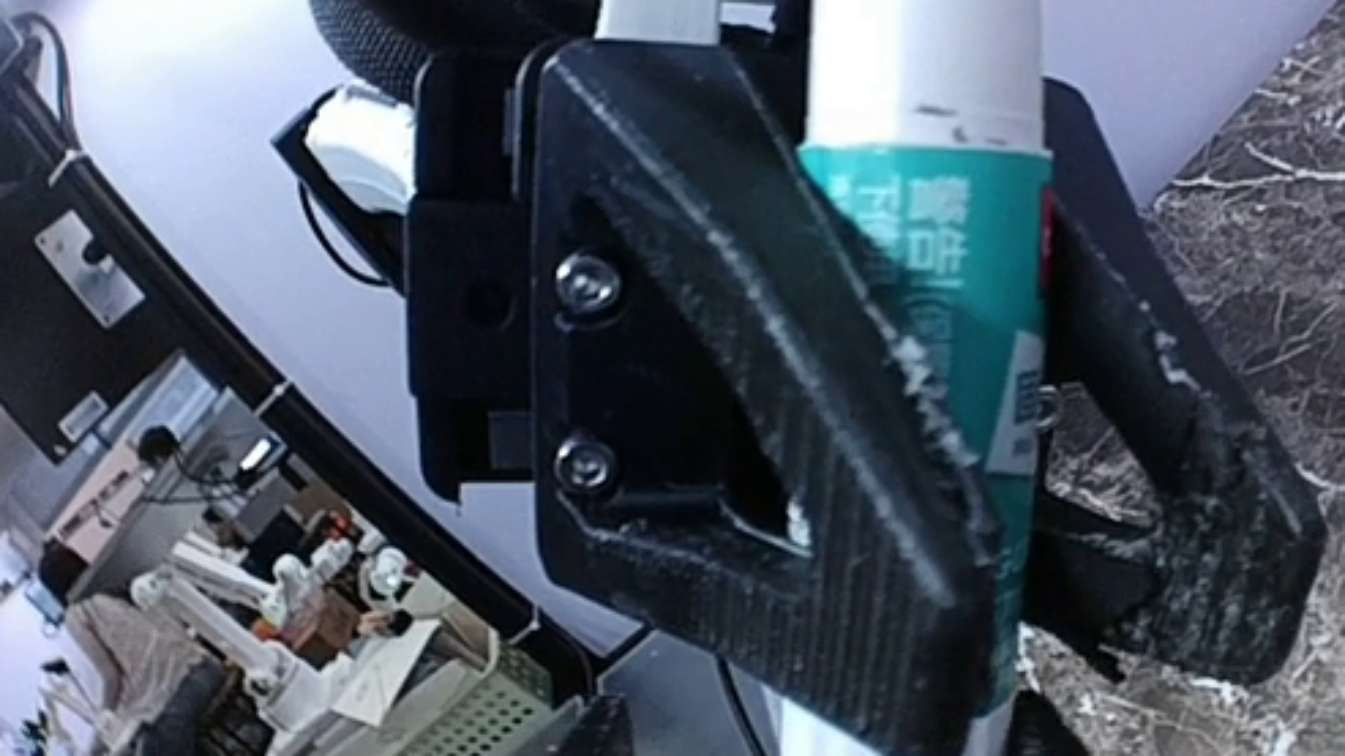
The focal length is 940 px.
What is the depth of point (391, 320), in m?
0.665
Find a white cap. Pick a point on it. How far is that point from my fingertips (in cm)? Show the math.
Where the fingertips would meet: pixel (815, 735), depth ≈ 9.4 cm
White cap: pixel (926, 55), depth ≈ 7.4 cm
Forward = object depth - fingertip depth = 7.4 - 9.4 = -2.0 cm
Right of the fingertips ≈ 0.9 cm
Down from the fingertips ≈ -6.8 cm
Total distance = √(forward² + right² + down²) = √((-2.0)² + 0.9² + (-6.8)²) = 7.1 cm
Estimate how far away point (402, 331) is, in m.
0.668
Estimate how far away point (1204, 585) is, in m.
0.065
